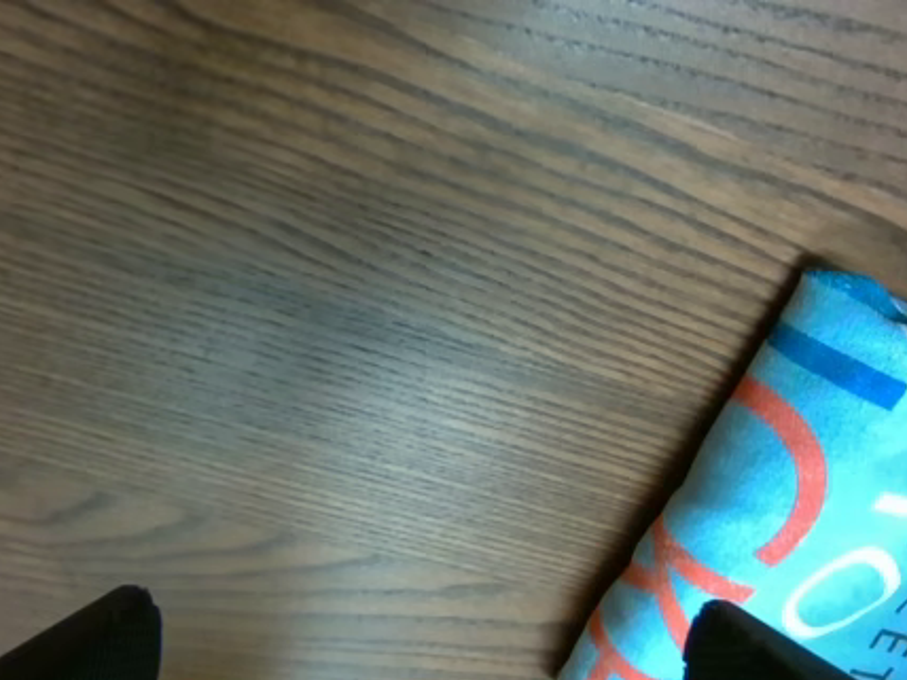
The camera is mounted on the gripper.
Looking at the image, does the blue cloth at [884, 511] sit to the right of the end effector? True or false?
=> true
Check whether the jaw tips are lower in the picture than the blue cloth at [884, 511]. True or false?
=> True.
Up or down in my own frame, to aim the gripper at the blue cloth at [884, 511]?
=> It's down.
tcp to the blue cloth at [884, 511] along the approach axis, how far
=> It's 8.3 centimetres.
